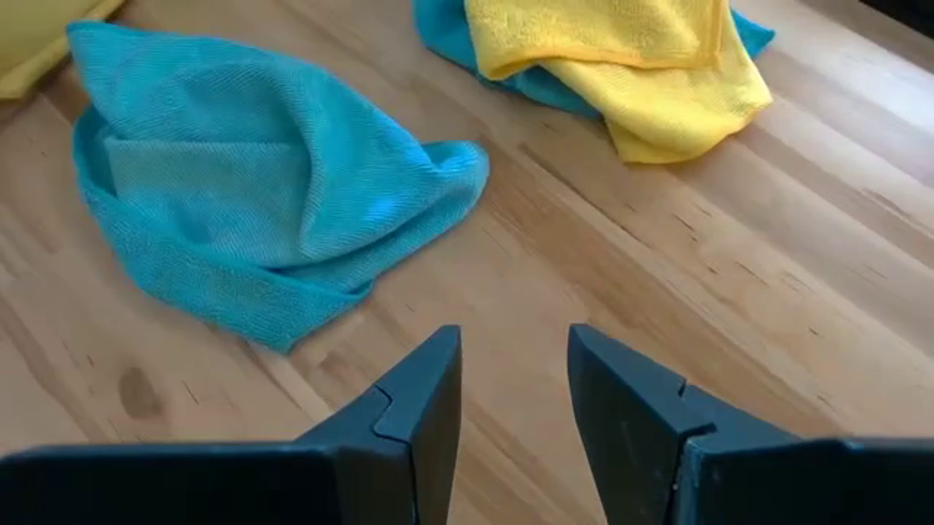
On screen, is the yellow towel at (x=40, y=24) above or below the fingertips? Above.
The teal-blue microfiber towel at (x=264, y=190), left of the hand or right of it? Left.
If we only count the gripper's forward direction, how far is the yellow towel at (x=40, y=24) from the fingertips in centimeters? 23.8 centimetres.
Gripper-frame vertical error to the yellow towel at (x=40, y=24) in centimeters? Up: 9.3 centimetres.
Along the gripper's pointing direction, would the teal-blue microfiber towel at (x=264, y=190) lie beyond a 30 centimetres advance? No.
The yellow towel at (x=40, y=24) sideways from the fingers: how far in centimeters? Left: 29.0 centimetres.
